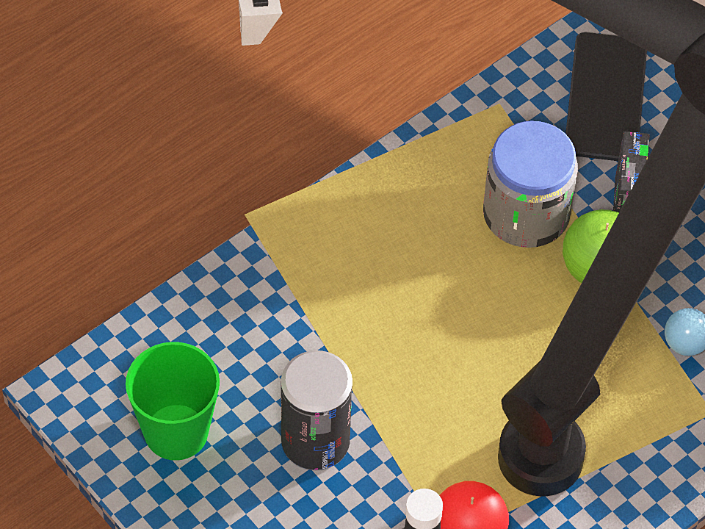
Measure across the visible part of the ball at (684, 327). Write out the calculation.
True size ~ 4.5 cm
Edge pixels: (684, 308), (684, 355)
Apparent size = 355 - 308 = 47 px
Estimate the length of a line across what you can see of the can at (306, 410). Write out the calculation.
True size ~ 6.4 cm
Edge pixels: (281, 410), (350, 410)
Apparent size = 350 - 281 = 69 px
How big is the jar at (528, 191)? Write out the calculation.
True size ~ 12.9 cm
Edge pixels: (520, 246), (539, 122)
Apparent size = sqrt((539 - 520)**2 + (246 - 122)**2) = 125 px
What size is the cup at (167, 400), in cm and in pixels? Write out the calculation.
True size ~ 11.4 cm
Edge pixels: (155, 454), (182, 342)
Apparent size = sqrt((182 - 155)**2 + (454 - 342)**2) = 115 px
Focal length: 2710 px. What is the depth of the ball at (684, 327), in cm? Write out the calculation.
Depth = focal length * true size / apparent size = 2710 * 4.5 / 47 = 259.5 cm
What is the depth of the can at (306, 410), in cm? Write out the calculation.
Depth = focal length * true size / apparent size = 2710 * 6.4 / 69 = 251.4 cm
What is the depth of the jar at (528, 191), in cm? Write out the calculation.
Depth = focal length * true size / apparent size = 2710 * 12.9 / 125 = 279.7 cm
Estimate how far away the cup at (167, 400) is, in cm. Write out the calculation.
Depth = focal length * true size / apparent size = 2710 * 11.4 / 115 = 268.6 cm
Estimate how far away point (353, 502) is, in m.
2.577
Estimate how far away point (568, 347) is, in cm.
235.6
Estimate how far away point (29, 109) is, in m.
3.709
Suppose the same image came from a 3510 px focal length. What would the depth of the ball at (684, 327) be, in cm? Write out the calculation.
Depth = focal length * true size / apparent size = 3510 * 4.5 / 47 = 336.1 cm
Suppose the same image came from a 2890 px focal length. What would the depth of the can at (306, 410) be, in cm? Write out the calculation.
Depth = focal length * true size / apparent size = 2890 * 6.4 / 69 = 268.1 cm
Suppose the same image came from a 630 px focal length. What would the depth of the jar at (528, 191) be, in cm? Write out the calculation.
Depth = focal length * true size / apparent size = 630 * 12.9 / 125 = 65.0 cm
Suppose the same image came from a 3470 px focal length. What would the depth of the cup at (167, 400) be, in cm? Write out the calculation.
Depth = focal length * true size / apparent size = 3470 * 11.4 / 115 = 344.0 cm
